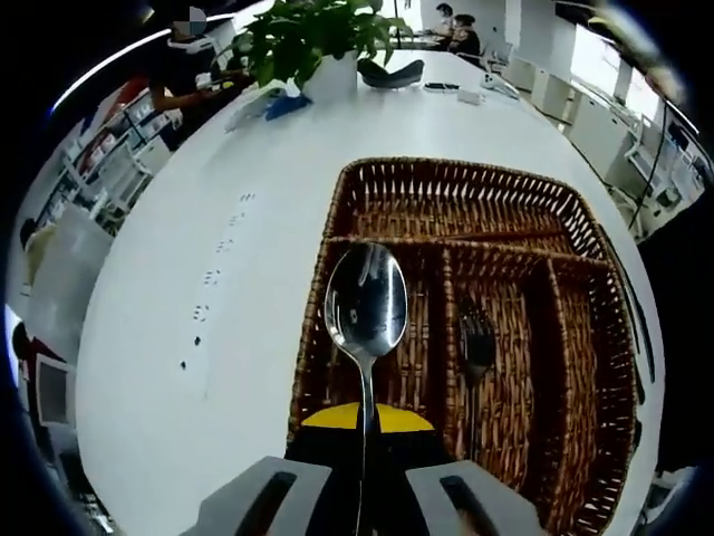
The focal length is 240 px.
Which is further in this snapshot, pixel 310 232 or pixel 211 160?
pixel 211 160

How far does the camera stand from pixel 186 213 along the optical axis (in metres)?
0.297

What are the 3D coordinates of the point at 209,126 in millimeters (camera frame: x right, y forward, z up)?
(-604, 556, 612)

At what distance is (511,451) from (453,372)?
0.095m

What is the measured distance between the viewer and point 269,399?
0.540ft

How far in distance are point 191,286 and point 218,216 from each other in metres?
0.112

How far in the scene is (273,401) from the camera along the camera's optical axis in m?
0.164

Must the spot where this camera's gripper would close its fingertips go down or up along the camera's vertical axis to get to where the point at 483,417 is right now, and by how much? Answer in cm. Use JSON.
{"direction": "down", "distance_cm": 3.9}

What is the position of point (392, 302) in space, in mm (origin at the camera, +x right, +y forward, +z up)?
(10, 116, -5)

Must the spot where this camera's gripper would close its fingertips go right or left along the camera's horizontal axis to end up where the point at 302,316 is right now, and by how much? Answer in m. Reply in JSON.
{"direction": "left", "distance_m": 0.055}

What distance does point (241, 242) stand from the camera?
9.49 inches

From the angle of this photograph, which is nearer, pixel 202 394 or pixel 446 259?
pixel 446 259

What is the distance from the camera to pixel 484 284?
0.177 metres

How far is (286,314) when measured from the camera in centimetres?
19.5

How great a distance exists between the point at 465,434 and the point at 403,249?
0.138m

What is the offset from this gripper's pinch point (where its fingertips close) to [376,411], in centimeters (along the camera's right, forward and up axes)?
(0.5, -2.9, -0.3)

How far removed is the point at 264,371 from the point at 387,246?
5.53 inches

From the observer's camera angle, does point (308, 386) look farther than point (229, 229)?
No

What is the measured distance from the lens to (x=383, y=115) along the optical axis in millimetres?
344

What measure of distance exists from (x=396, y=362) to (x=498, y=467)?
0.383 ft

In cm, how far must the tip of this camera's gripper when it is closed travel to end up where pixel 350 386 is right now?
4.1

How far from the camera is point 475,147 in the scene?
0.910 feet

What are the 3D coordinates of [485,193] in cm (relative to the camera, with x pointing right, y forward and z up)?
(11.8, 20.9, 10.1)

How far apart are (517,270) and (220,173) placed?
478mm

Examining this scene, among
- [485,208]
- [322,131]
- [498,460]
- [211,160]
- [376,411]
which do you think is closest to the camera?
[376,411]

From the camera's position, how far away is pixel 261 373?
0.573ft

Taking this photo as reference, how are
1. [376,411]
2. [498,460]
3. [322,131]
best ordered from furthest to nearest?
[322,131], [498,460], [376,411]
